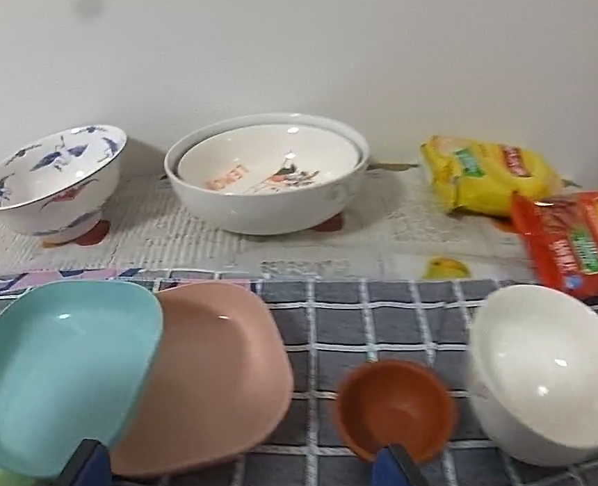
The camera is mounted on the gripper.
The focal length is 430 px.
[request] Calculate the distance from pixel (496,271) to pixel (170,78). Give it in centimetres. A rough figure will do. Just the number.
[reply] 40
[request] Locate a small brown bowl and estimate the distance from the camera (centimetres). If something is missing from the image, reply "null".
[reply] (396,408), 25 centimeters
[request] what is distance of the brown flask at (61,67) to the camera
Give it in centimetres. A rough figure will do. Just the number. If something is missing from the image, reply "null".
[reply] null
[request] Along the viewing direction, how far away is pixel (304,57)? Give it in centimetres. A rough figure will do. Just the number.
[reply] 46
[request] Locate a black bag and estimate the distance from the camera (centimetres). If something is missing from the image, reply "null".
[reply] null
